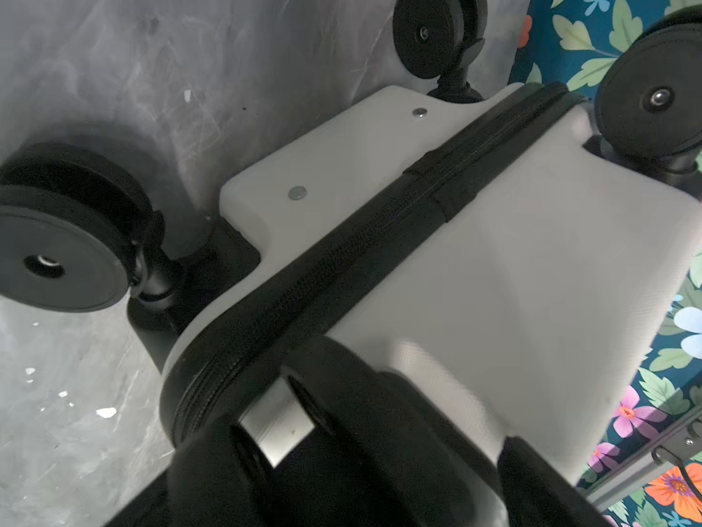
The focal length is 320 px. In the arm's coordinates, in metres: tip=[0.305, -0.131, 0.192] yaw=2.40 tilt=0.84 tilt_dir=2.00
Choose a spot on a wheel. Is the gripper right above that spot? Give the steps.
Wheel: pixel (38, 247)
Going straight down, the gripper lands at: (246, 331)
Offset right in the image ≈ -0.042 m
Offset up in the image ≈ 0.022 m
Image right, in the arm's axes = (cos(yaw), sin(yaw)) = (cos(2.40), sin(2.40)) = (-0.737, 0.675)
Image up, in the arm's axes = (-sin(yaw), cos(yaw)) = (-0.675, -0.737)
Move = offset right · image right + offset up · image up = -0.042 · (-0.737, 0.675) + 0.022 · (-0.675, -0.737) = (0.016, -0.045) m
Target = tip + move = (0.305, -0.131) + (0.016, -0.045) = (0.321, -0.176) m
Distance to move = √(0.016² + (-0.045)²) = 0.048 m
Lined up (within 0.02 m)? 0.048 ≥ 0.02, so no
